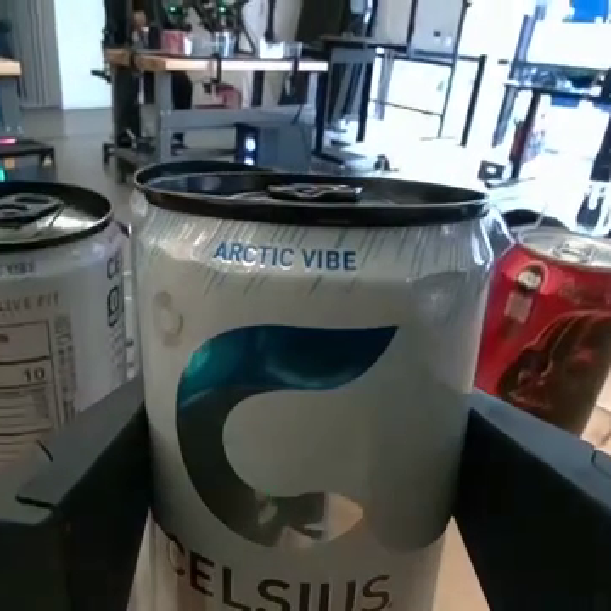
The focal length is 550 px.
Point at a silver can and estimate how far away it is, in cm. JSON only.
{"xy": [313, 274], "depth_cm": 6.6}
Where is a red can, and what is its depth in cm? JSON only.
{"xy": [566, 289], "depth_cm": 24.8}
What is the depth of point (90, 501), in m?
0.070
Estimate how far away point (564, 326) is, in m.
0.253
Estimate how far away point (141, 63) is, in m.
2.966
